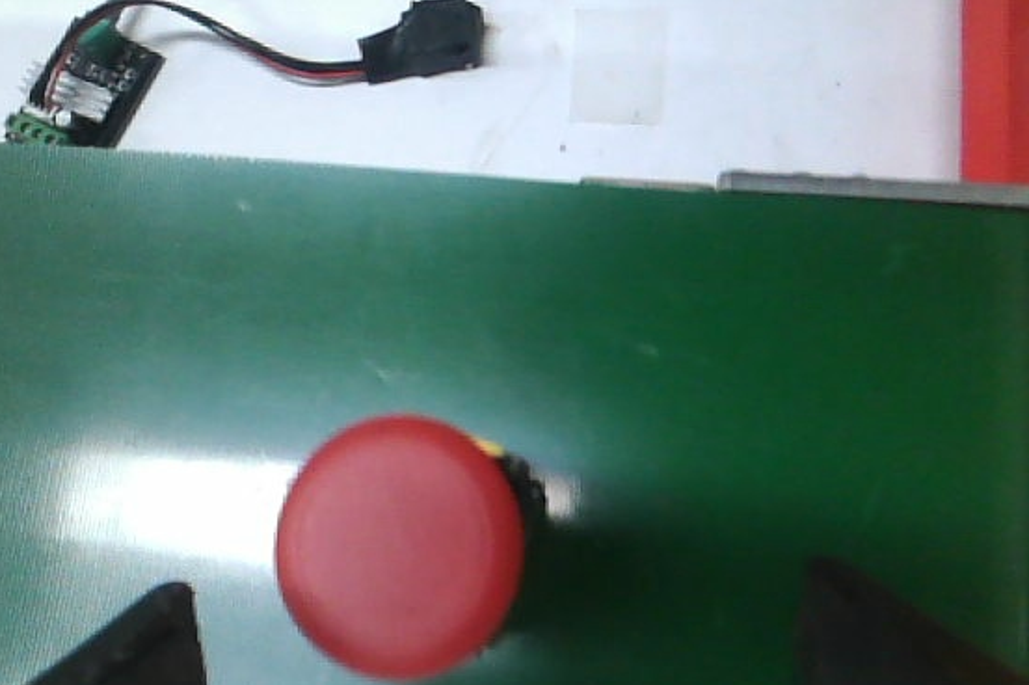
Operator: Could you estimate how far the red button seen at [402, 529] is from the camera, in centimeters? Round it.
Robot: The red button seen at [402, 529] sits about 11 cm away.
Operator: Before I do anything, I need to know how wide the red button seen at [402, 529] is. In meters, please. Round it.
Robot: Close to 0.03 m.
